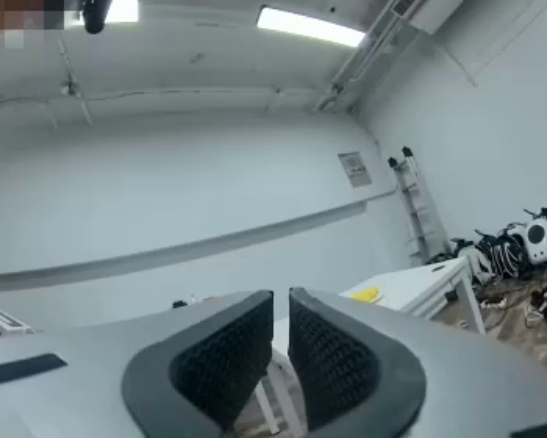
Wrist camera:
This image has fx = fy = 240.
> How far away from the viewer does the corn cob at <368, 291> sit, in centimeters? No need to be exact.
97 cm
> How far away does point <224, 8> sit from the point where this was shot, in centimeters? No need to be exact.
164 cm
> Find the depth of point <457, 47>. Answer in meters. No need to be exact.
2.09 m
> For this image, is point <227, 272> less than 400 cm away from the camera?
yes
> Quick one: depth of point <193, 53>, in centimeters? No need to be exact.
213 cm
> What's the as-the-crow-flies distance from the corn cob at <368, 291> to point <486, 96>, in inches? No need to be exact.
119 in
